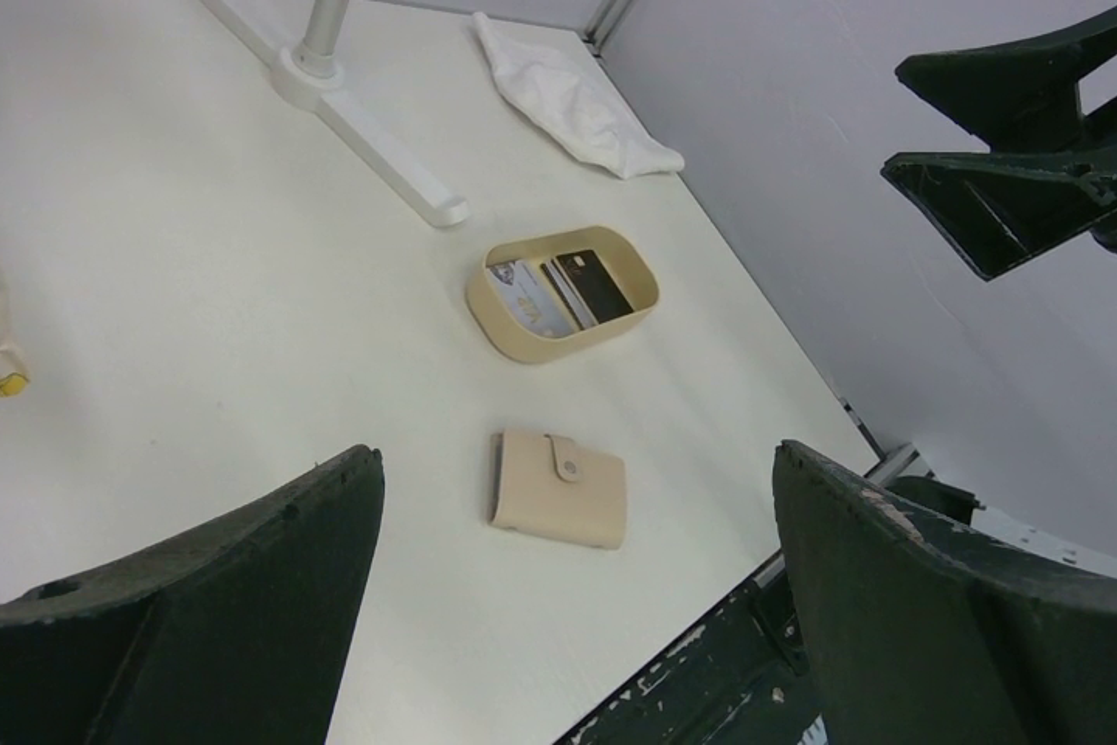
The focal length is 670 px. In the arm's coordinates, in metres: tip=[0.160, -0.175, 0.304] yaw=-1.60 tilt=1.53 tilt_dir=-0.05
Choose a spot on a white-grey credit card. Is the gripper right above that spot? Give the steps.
White-grey credit card: pixel (526, 295)
Spot straight below the gripper: (297, 700)
Gap right in the picture: about 0.106 m
Gap up in the picture: about 0.328 m
Picture right, in the arm's axes = (cos(yaw), sin(yaw)) = (cos(-1.60), sin(-1.60)) = (-0.029, -1.000)
Picture up, in the arm's axes = (-sin(yaw), cos(yaw)) = (1.000, -0.029)
Move = gap right * picture right + gap up * picture up = 0.106 * (-0.029, -1.000) + 0.328 * (1.000, -0.029) = (0.325, -0.116) m
Goal = tip + move = (0.160, -0.175) + (0.325, -0.116) = (0.485, -0.291) m
Distance to move = sqrt(0.325^2 + (-0.116)^2) = 0.345 m
Lined up (within 0.02 m)? 0.345 >= 0.02, so no
